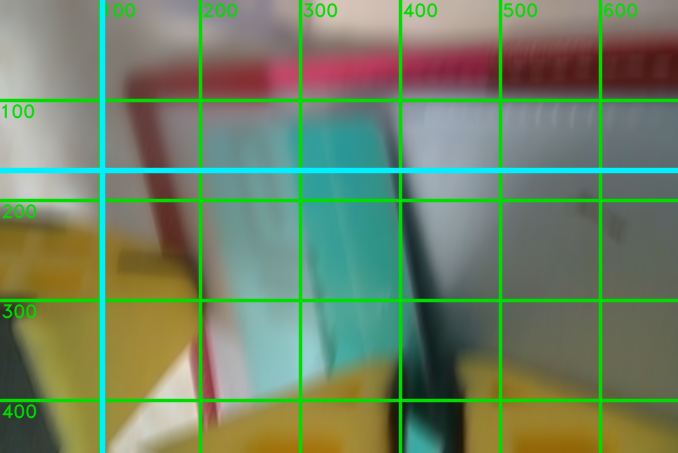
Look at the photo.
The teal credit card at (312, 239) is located 3.0 cm from the end effector's fingertips.
